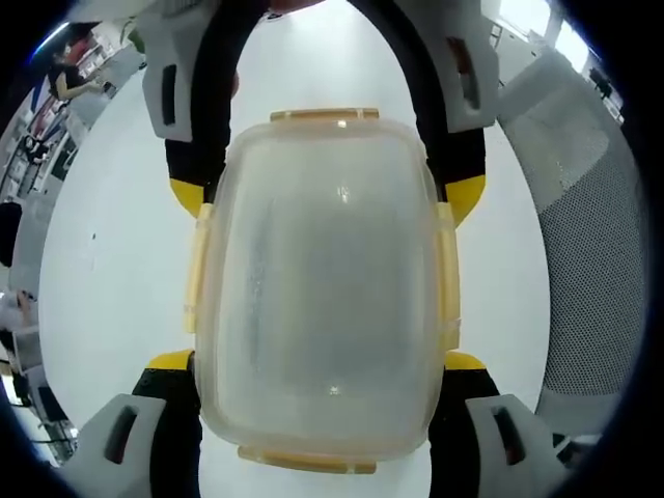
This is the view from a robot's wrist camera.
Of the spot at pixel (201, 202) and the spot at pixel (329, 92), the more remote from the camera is the spot at pixel (329, 92).
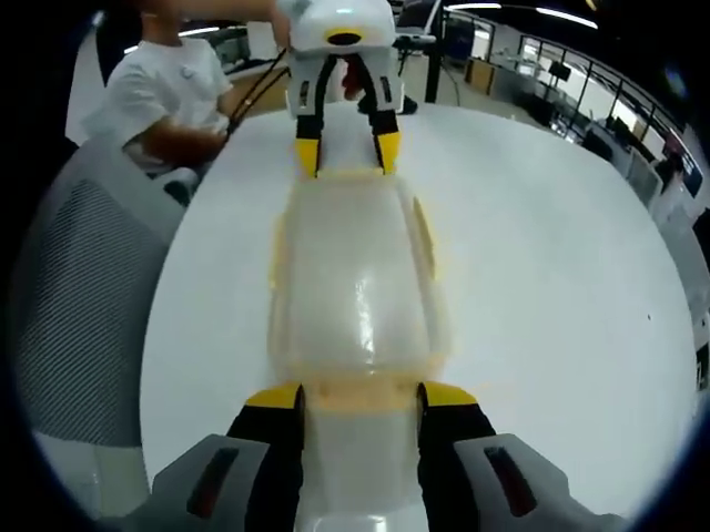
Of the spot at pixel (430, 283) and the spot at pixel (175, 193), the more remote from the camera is the spot at pixel (175, 193).
